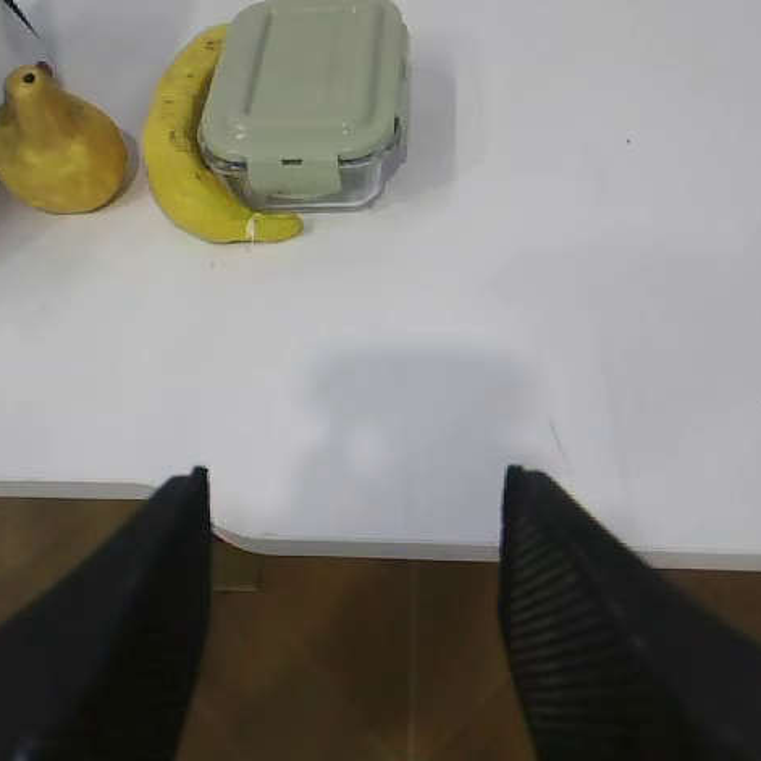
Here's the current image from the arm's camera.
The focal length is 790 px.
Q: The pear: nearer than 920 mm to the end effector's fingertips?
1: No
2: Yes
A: 2
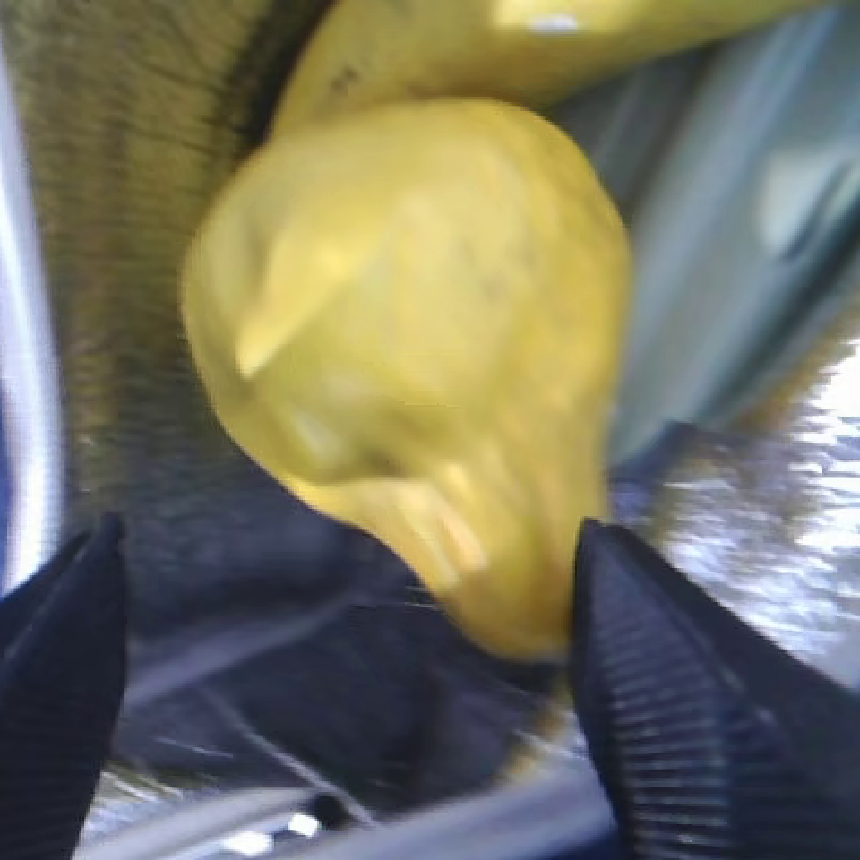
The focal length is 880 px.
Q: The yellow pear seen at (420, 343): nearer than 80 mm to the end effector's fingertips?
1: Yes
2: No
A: 1
